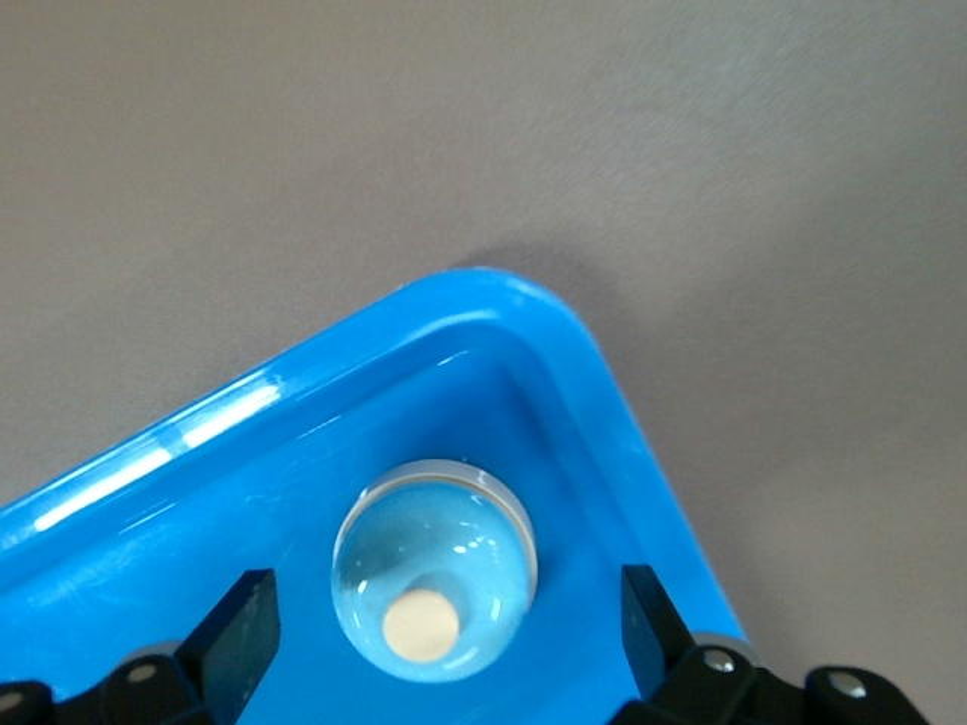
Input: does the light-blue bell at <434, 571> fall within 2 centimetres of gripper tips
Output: Yes
